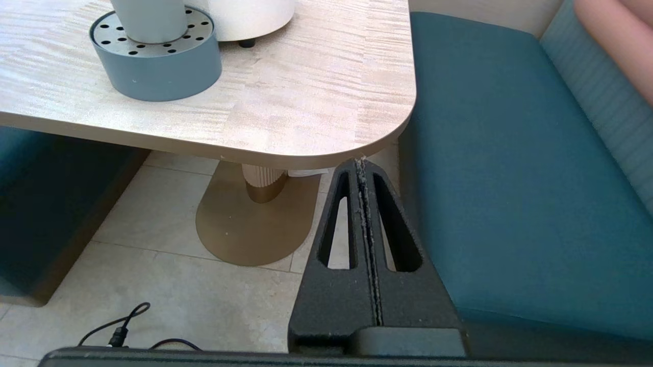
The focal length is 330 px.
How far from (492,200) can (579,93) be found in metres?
0.628

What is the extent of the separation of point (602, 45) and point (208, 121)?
3.781ft

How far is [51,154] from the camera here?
76.6cm

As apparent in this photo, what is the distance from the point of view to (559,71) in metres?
1.109

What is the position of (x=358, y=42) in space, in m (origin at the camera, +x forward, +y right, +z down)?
(0.440, 0.043, -0.191)

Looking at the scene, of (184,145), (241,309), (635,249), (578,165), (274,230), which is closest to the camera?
(184,145)

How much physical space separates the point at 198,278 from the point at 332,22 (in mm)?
799

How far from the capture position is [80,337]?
0.835m

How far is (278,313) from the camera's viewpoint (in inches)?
35.85

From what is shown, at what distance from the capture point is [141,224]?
105.0cm

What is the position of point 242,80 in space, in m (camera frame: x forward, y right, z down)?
(0.374, -0.096, -0.118)

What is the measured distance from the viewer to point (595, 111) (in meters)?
0.924

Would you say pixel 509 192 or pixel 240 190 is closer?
pixel 509 192

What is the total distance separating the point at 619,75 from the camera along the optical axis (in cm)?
86.8

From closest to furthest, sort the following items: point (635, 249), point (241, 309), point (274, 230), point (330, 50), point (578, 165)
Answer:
1. point (330, 50)
2. point (635, 249)
3. point (578, 165)
4. point (241, 309)
5. point (274, 230)

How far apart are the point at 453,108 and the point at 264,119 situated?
0.673 m

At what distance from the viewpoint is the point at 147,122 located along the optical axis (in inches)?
12.58

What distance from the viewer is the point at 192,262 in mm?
989

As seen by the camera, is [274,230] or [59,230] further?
[274,230]

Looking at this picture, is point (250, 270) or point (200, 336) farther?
point (250, 270)

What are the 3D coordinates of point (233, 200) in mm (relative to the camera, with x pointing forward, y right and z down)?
(1162, -329, 56)

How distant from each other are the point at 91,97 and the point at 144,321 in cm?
74.0

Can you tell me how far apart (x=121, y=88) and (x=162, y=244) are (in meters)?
0.794
